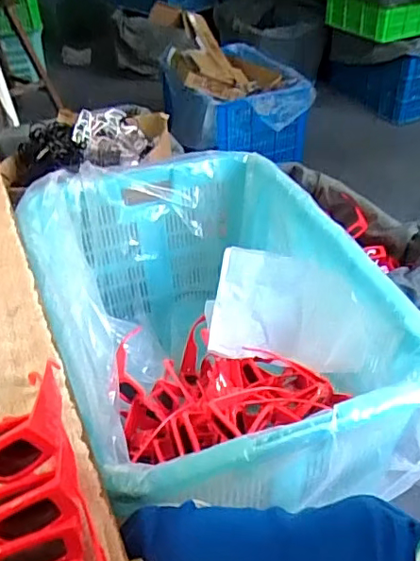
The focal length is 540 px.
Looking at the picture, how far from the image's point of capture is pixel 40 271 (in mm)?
787

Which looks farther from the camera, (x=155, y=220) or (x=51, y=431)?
(x=155, y=220)

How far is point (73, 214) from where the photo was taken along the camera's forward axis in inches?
40.25

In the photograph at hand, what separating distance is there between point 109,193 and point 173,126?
1.49 meters

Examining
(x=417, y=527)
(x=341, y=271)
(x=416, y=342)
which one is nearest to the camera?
(x=417, y=527)

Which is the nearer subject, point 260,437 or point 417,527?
point 417,527

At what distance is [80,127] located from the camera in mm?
1609

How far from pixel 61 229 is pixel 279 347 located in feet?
1.40

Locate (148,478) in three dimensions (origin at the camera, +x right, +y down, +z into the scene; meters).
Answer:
(-0.064, 0.206, 0.550)

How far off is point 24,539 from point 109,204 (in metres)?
0.74

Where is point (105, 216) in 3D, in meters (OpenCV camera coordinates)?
(-0.201, -0.121, 1.072)

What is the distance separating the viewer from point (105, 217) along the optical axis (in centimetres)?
107.2

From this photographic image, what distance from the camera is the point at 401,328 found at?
0.74 metres

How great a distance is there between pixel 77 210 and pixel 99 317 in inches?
11.15

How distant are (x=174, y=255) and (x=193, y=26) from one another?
5.314 ft

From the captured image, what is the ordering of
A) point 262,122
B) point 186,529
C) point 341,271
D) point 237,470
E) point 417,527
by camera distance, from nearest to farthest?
point 417,527 → point 186,529 → point 237,470 → point 341,271 → point 262,122

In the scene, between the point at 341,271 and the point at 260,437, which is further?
the point at 341,271

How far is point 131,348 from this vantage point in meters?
1.03

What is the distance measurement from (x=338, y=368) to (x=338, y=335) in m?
0.07

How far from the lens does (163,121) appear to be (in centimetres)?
174.8

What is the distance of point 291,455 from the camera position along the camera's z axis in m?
0.60

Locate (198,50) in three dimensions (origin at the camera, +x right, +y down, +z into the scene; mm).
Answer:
(-44, -974, 2425)

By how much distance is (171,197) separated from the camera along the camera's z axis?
1098mm
